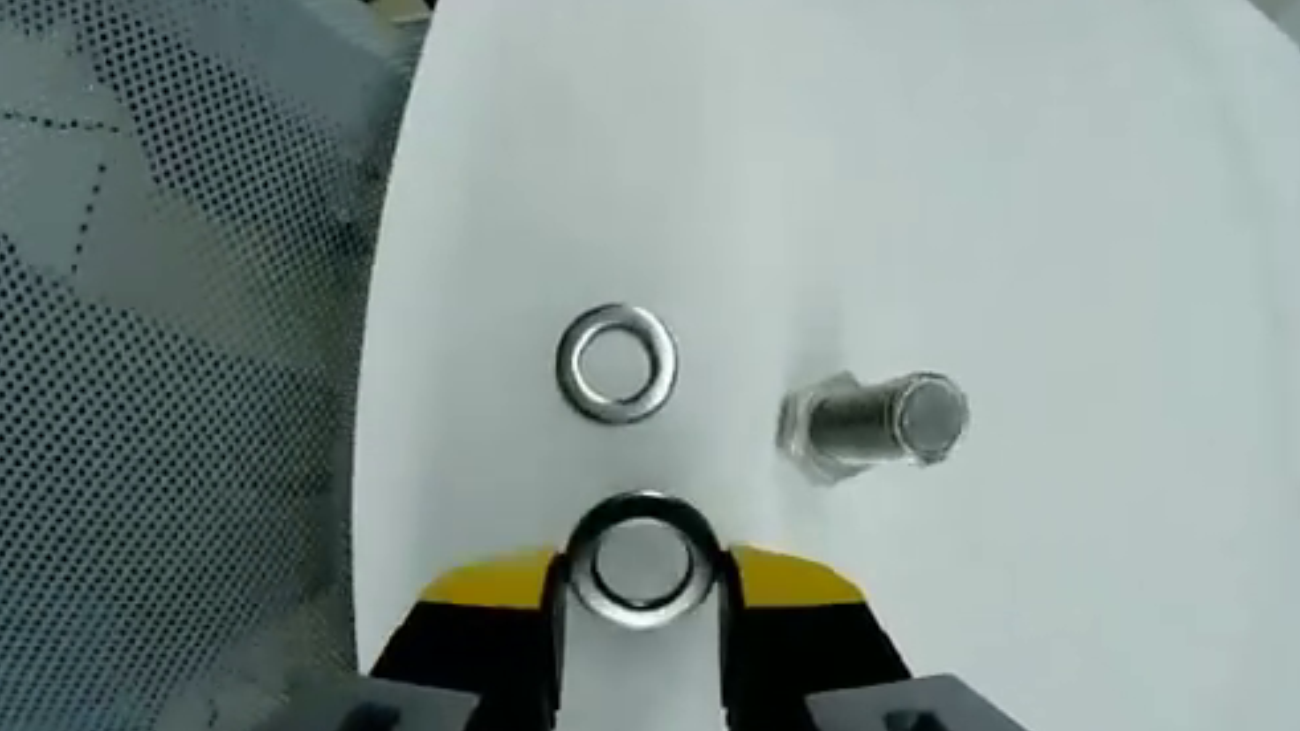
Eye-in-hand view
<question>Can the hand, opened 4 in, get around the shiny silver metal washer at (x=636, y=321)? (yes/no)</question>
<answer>yes</answer>
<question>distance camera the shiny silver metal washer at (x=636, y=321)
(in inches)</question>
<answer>6.9 in</answer>
